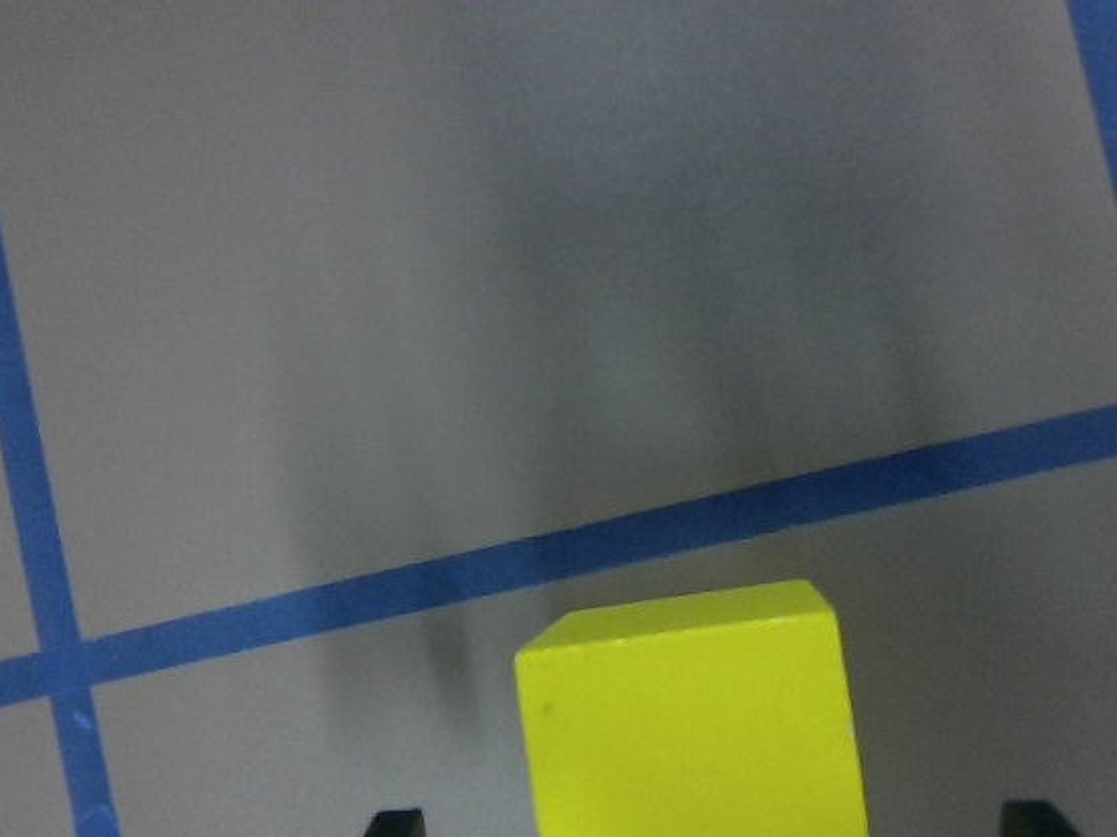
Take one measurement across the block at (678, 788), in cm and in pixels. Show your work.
Actual span ≈ 4.9 cm
Edges: (536, 808), (859, 764)
Span in the image = √((859 − 536)² + (808 − 764)²) = 326 px
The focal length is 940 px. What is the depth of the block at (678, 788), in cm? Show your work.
Distance from the camera = focal length × actual span / span in the image = 940 × 4.9 / 326 = 14.1 cm
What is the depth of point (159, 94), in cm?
20.3
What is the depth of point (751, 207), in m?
0.191
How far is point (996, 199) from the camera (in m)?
0.186
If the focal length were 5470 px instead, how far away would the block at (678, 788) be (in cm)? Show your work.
Distance from the camera = focal length × actual span / span in the image = 5470 × 4.9 / 326 = 82.2 cm
